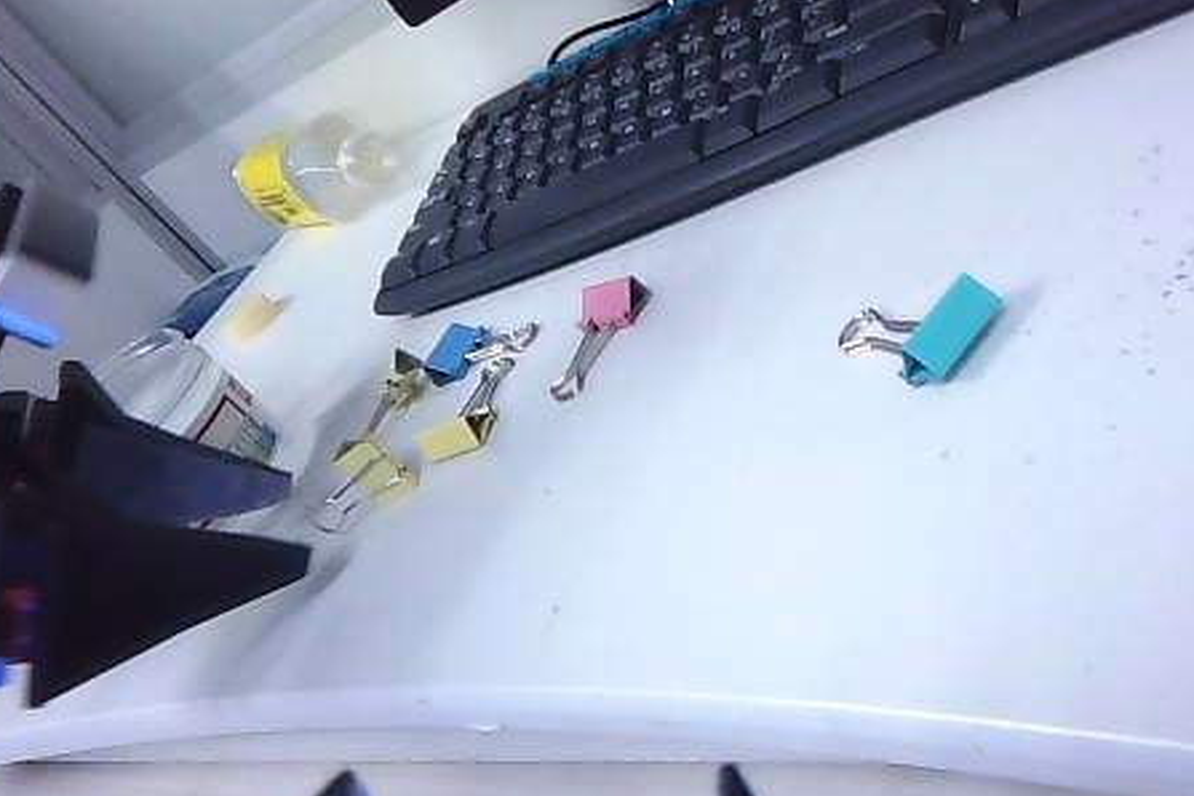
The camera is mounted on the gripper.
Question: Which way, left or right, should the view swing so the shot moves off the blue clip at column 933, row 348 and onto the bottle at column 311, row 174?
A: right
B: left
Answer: B

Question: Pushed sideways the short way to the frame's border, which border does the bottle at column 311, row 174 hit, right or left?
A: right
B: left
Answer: B

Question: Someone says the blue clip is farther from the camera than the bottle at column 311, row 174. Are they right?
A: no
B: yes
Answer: A

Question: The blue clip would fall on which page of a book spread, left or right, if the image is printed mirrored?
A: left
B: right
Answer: A

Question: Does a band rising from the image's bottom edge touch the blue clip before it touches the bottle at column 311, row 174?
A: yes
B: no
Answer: A

